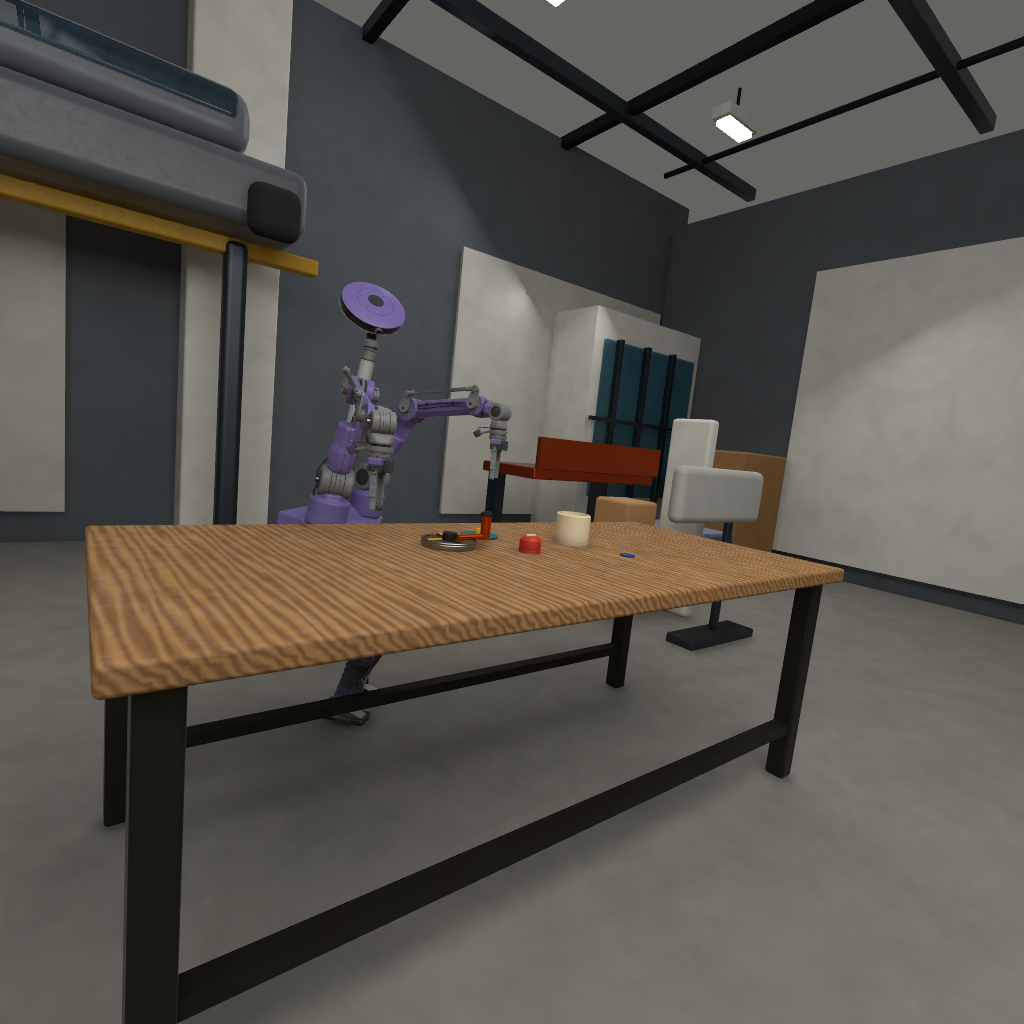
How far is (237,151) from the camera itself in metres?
3.881

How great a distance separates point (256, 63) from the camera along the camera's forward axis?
449.9 cm

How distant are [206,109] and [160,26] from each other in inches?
60.02

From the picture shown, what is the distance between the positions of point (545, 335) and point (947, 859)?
6252 millimetres

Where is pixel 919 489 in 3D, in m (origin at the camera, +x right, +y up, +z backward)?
(4.032, 0.223, -5.575)

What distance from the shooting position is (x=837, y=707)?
111.68 inches

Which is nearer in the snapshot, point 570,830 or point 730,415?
point 570,830

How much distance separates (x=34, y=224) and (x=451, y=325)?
354.0cm

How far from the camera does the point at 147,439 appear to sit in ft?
15.522

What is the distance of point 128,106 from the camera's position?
3460 mm

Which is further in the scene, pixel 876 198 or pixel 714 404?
pixel 714 404

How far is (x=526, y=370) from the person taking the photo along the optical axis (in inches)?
272.15

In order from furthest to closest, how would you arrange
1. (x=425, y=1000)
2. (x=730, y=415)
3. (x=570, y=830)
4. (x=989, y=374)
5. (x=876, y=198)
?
(x=730, y=415) → (x=876, y=198) → (x=989, y=374) → (x=570, y=830) → (x=425, y=1000)

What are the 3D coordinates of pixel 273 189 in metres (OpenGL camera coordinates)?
(-1.609, 2.175, -3.801)

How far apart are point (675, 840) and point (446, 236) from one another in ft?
19.685

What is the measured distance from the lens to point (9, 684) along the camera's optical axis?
2.232 metres

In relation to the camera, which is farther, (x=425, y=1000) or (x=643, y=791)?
(x=643, y=791)

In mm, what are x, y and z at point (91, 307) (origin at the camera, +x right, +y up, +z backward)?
(-3265, 1588, -4374)

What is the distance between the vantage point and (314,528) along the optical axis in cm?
177.3

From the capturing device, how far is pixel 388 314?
6.968 feet

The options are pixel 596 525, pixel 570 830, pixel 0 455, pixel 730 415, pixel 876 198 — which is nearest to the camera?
pixel 570 830

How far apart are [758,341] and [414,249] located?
4297 mm

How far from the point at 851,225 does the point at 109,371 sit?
24.383ft
